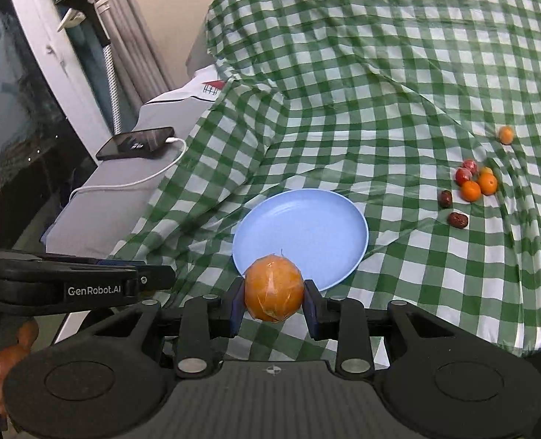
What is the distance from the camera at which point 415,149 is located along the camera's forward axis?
1.598ft

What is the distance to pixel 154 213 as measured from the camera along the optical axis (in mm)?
402

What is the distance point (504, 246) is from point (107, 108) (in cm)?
119.1

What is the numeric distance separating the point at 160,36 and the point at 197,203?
35.28 inches

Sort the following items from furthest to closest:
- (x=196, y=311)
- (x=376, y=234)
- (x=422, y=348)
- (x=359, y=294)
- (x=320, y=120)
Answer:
1. (x=320, y=120)
2. (x=376, y=234)
3. (x=359, y=294)
4. (x=196, y=311)
5. (x=422, y=348)

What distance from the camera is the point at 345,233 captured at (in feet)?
1.301

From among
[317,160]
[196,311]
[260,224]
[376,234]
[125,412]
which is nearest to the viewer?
[125,412]

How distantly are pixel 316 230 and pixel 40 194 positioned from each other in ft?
4.838

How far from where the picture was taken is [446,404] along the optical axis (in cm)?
3.7

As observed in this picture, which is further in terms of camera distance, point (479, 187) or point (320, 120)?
point (320, 120)

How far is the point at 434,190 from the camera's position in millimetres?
412

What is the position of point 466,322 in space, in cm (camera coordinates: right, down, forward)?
(23.5, 12.4, 25.3)

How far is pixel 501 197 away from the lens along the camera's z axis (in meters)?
0.341

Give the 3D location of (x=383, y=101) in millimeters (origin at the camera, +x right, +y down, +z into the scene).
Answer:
(250, -264, 540)

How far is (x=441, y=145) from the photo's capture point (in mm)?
461

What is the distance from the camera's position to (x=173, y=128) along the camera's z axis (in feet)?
1.490

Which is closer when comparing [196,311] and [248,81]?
[196,311]

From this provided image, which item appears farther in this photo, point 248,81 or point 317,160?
point 248,81

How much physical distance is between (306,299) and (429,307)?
0.254 metres

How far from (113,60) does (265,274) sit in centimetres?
90.5

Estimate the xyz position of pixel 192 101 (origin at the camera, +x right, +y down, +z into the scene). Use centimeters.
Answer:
(-17.0, -25.7, 54.7)

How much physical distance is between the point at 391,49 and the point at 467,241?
450 mm

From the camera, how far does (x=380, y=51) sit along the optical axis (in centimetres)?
50.4
